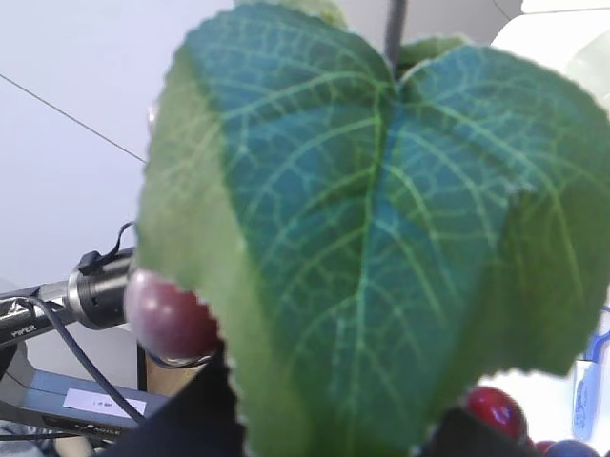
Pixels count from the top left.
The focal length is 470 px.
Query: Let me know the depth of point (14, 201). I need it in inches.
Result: 43.4 inches
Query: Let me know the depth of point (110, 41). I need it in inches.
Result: 39.4 inches
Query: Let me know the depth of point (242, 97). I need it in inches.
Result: 2.5 inches
